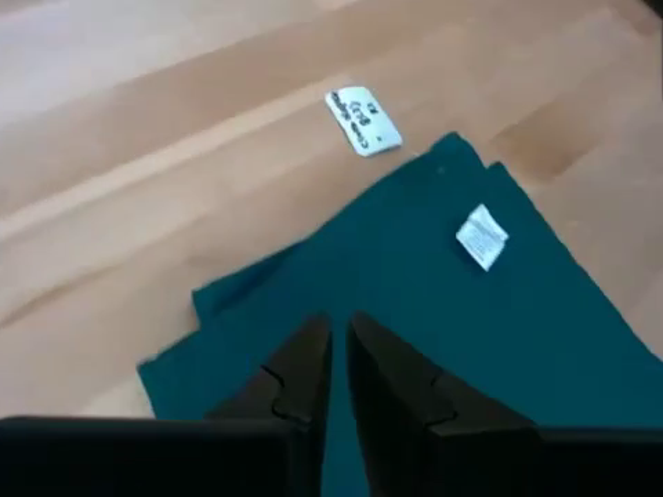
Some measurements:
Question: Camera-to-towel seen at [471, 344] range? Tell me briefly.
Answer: I'd estimate 246 mm.

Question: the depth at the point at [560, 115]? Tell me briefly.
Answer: The camera is 359 mm from the point at [560, 115].

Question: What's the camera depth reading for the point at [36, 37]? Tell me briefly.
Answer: It's about 234 mm away.

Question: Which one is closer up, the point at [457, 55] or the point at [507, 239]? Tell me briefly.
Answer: The point at [507, 239] is closest.

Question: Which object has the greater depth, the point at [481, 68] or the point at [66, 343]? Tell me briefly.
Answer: That's the point at [481, 68].

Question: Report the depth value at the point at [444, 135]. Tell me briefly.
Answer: The camera is 308 mm from the point at [444, 135].

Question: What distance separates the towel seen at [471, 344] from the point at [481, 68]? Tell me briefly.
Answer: Around 220 mm, point to point.

